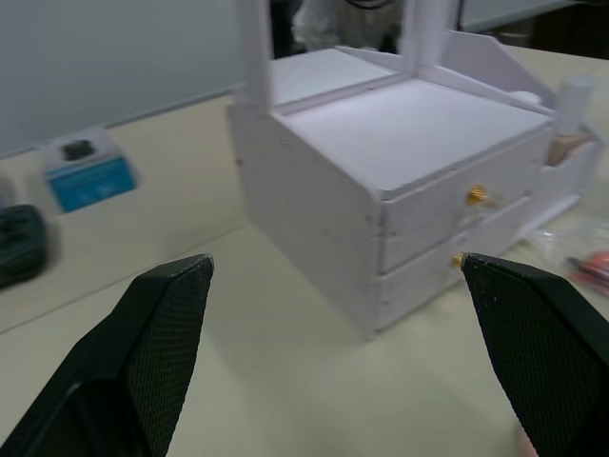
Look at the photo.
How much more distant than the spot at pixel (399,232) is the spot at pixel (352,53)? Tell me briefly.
Close to 6.7 inches.
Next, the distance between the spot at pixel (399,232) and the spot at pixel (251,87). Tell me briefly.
About 5.3 inches apart.
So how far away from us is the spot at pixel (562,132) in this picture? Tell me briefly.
Close to 12.4 inches.
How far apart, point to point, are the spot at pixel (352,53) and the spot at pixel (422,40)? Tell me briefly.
Somewhere around 3.2 inches.
